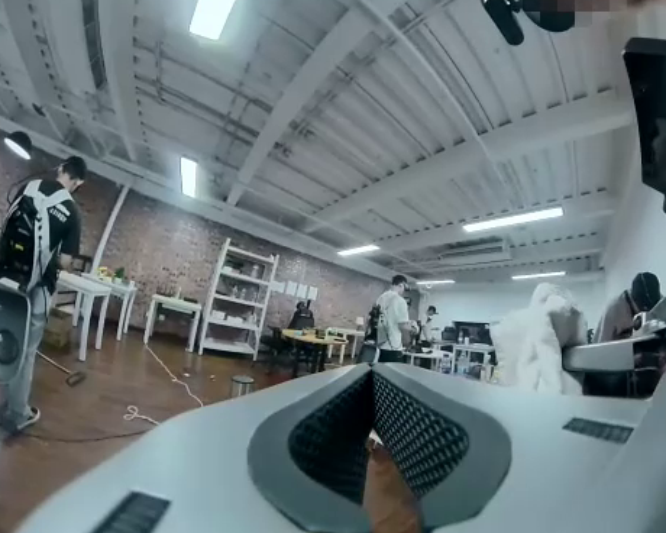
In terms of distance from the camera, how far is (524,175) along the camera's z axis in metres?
1.961

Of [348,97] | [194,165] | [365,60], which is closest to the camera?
[365,60]

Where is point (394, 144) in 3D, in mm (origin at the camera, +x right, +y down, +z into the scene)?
(652, -1376, 2155)

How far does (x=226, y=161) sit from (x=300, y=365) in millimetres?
3812

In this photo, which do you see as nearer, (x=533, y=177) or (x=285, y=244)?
(x=533, y=177)

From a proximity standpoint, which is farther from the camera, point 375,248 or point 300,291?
point 300,291

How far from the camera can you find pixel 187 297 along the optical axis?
3798 millimetres

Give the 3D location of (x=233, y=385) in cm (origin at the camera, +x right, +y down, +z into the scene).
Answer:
(-102.6, 119.7, 203.8)

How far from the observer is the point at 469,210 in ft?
10.007

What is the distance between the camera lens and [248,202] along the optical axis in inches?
177.03

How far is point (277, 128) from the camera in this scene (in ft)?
6.167

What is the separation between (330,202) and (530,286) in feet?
17.244

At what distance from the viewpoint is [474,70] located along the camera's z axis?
3.629ft

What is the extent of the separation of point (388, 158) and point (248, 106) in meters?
1.726

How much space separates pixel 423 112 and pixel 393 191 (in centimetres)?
111.1

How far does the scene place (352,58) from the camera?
132.9cm

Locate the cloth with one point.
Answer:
[542, 343]

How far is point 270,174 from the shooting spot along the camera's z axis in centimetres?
337.1
